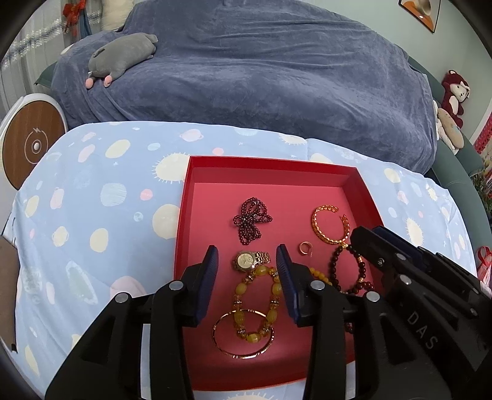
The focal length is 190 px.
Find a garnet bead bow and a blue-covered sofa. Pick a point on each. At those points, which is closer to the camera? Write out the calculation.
Garnet bead bow: pixel (251, 219), depth ≈ 22.4 cm
Blue-covered sofa: pixel (261, 71), depth ≈ 69.6 cm
Comparison: 22.4 < 69.6
Answer: garnet bead bow
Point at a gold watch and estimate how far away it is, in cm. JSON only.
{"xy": [250, 260], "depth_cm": 18.9}
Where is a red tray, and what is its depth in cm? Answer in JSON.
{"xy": [363, 188], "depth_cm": 23.6}
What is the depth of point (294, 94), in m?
0.65
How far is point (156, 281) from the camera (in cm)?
17.4
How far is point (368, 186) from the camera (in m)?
0.31
